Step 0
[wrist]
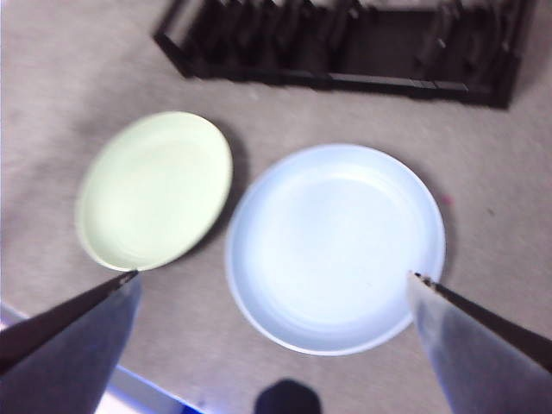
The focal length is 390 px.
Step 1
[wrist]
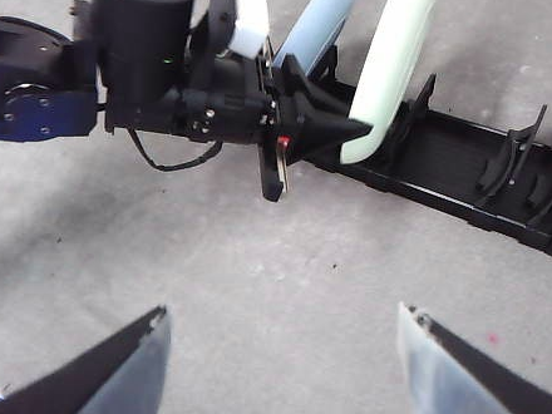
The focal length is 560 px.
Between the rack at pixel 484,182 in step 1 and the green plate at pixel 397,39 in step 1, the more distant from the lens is the rack.
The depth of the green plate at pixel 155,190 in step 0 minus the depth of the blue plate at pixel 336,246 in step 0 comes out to 10.0cm.
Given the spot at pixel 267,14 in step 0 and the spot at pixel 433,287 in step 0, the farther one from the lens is the spot at pixel 267,14 in step 0.
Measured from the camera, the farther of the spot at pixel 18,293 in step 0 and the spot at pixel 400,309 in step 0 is the spot at pixel 18,293 in step 0.
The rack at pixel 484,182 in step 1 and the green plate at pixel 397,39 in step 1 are 21.0cm apart.
